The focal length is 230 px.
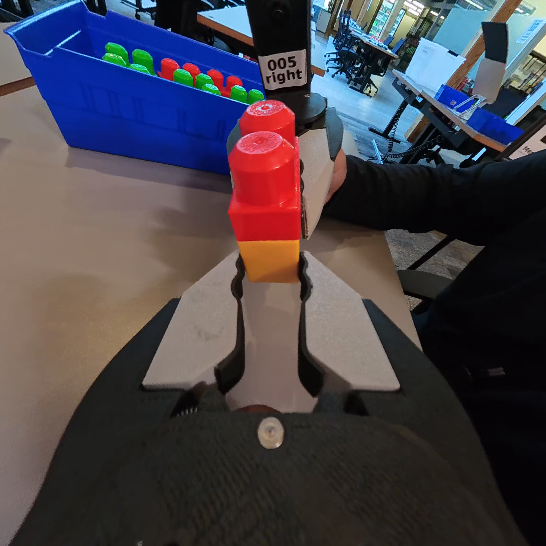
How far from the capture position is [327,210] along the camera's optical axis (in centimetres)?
34.9

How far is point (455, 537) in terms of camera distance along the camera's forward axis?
0.122 feet

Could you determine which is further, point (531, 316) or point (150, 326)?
point (531, 316)

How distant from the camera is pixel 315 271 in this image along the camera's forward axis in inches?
4.34

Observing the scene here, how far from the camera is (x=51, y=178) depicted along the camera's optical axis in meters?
0.25

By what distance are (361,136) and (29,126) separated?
3746mm

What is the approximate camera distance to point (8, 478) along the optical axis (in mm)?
122

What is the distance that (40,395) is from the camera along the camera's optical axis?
14.5cm

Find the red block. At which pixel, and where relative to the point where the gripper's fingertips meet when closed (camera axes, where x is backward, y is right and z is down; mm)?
(266, 189), offset (60, -3, -19)

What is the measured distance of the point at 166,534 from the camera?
0.04 meters

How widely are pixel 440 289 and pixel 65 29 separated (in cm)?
82.4

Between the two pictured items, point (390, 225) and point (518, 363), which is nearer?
point (518, 363)

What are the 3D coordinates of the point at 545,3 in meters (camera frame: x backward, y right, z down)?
(-3.371, 4.007, -3.969)

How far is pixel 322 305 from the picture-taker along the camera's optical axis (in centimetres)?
9.0

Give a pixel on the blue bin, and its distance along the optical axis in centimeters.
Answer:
(133,118), 26.7 centimeters

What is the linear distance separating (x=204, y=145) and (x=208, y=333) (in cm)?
30.3

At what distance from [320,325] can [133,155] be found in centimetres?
34.8

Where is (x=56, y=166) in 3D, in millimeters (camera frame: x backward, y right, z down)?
(-260, -246, -121)

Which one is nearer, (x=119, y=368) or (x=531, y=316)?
(x=119, y=368)
